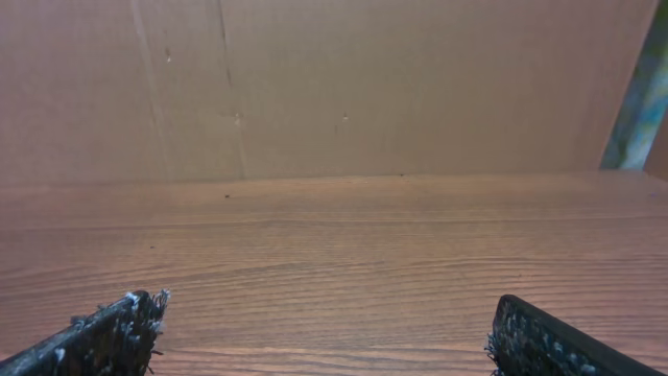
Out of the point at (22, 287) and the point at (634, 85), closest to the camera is the point at (22, 287).
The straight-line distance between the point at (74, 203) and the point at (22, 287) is 9 inches.
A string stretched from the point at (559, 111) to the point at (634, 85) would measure 5 inches.
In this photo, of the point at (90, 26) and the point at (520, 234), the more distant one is the point at (90, 26).
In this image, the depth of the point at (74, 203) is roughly 23 inches.
